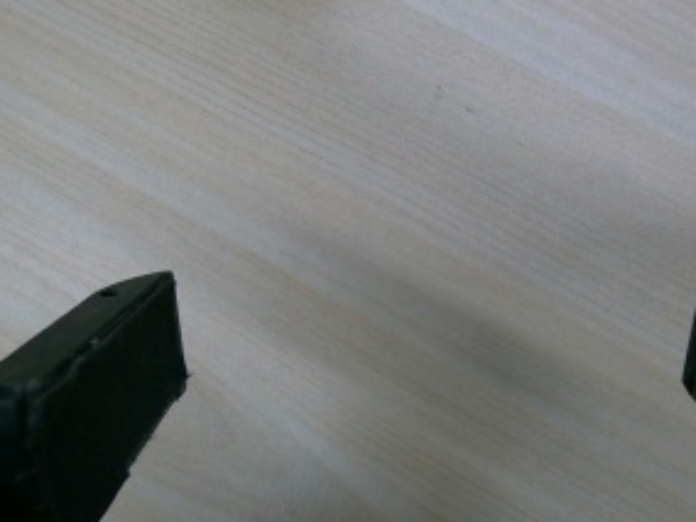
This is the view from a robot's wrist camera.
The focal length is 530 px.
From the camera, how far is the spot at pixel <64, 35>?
6 in.
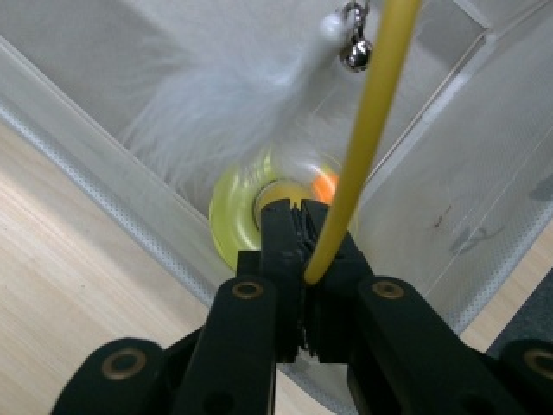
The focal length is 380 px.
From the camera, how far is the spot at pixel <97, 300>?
12 in.
